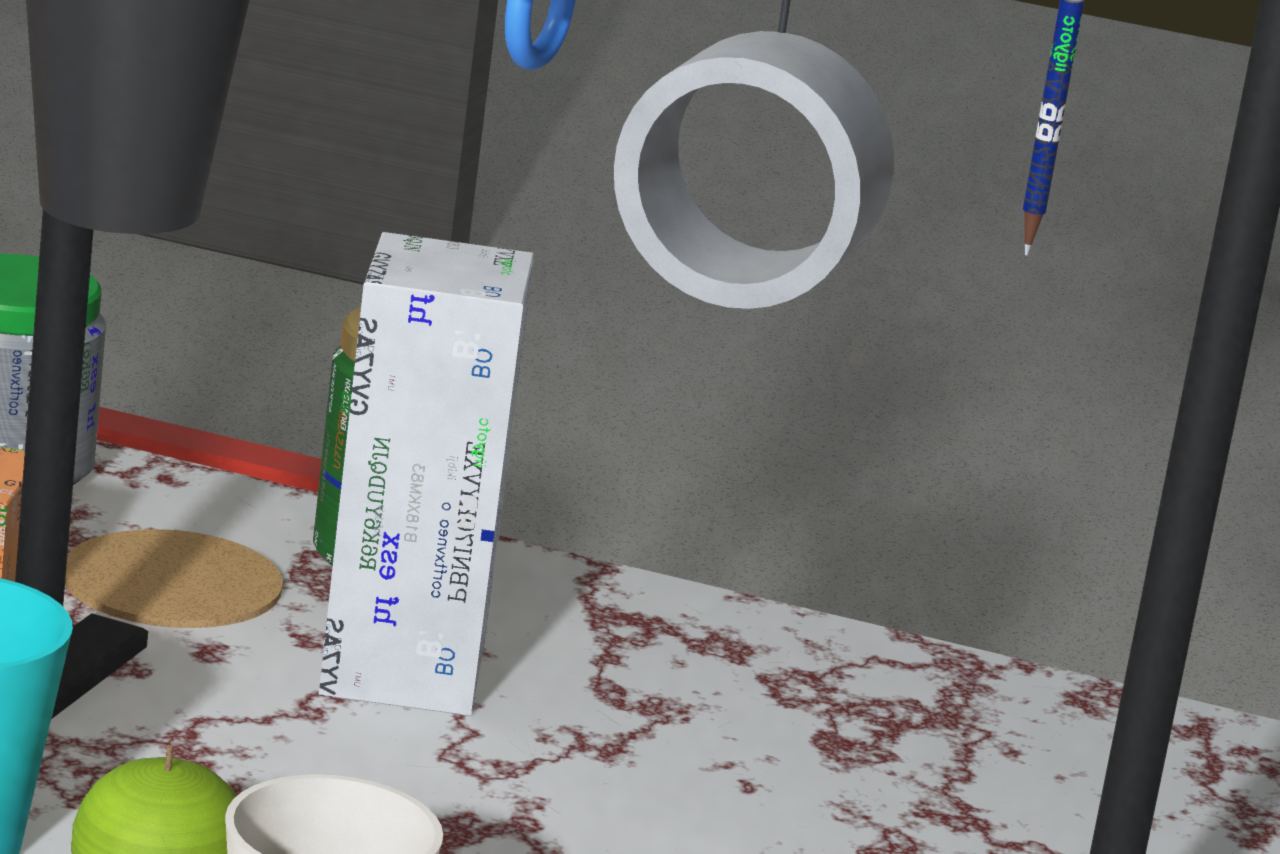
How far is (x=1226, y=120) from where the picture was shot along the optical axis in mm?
5269

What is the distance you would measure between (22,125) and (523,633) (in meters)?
2.921

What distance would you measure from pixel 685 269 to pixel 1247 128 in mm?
212

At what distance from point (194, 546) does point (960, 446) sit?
86.38 inches

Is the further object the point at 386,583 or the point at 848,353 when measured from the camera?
the point at 848,353

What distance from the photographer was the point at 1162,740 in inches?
52.73

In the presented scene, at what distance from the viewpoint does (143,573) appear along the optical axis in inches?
65.31

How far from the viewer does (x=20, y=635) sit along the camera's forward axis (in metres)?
1.405

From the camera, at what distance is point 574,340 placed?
13.024 feet

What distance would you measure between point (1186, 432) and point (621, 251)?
3015 mm

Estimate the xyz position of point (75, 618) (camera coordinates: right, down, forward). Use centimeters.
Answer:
(-26.0, 8.8, 161.2)

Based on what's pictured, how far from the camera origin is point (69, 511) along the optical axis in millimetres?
1487

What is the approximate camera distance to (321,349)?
3.834m

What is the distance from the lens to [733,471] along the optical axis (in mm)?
3657

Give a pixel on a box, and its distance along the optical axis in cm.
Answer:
(424, 472), 153.0 cm

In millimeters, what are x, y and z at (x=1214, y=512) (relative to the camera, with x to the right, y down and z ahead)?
(215, 32, 1308)

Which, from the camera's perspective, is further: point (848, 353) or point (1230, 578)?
point (848, 353)

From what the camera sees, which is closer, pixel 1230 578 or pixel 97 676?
pixel 97 676

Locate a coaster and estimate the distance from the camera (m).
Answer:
[172,578], 1.658 m
